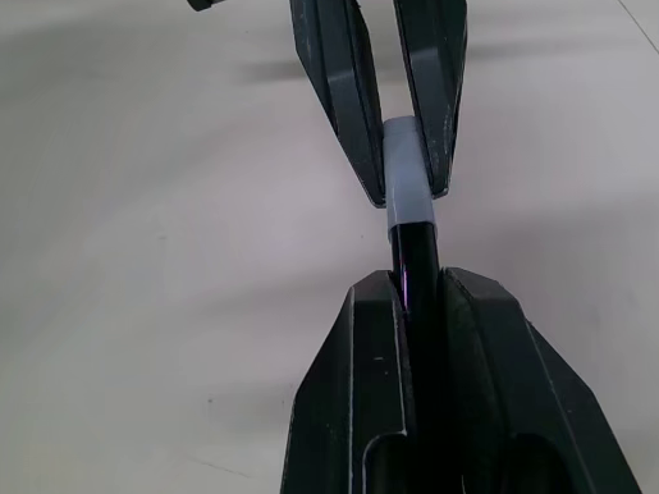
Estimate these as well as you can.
The marker at (413, 254) lies at roughly 3.6 inches from the camera.
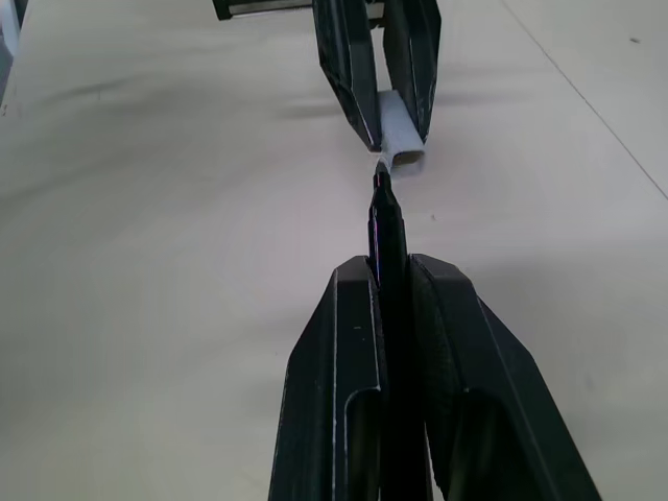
The spot at pixel (385, 163) lies at roughly 4.5 inches from the camera.
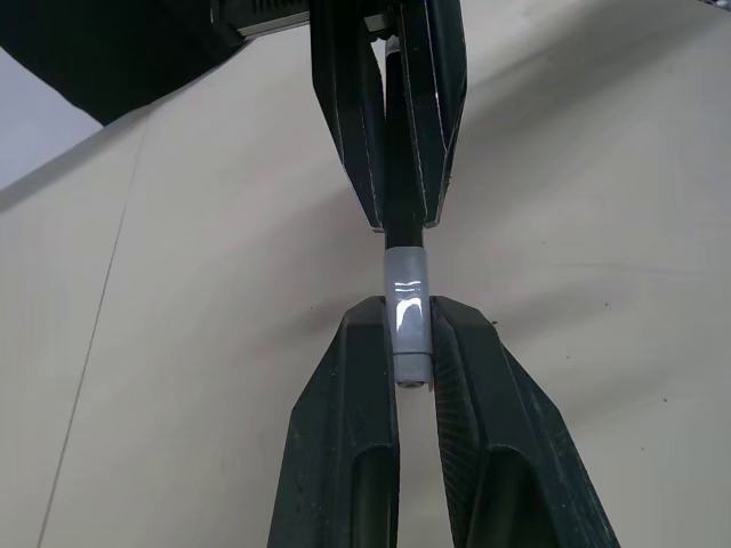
The cap at (406, 314) lies at roughly 3.6 inches from the camera.
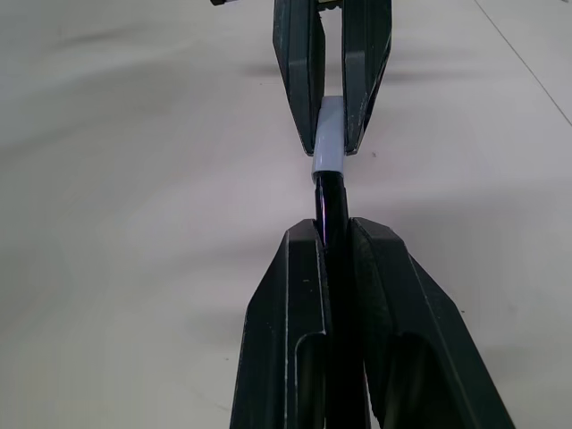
The marker at (330, 200) lies at roughly 3.7 inches from the camera.
